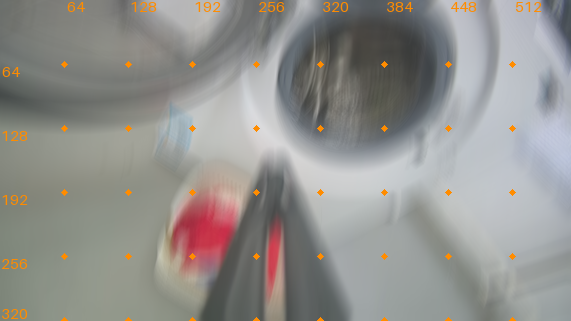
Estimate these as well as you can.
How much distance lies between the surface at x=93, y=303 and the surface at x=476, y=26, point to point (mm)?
825 mm
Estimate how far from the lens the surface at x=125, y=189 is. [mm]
519 mm
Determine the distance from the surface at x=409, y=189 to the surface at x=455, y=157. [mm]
131 mm
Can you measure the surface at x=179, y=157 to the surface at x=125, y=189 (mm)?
153 mm
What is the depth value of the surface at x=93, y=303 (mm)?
368 mm
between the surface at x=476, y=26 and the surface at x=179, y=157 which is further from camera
the surface at x=179, y=157
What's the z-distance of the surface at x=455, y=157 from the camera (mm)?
482 mm
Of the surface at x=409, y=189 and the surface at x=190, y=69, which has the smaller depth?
the surface at x=190, y=69
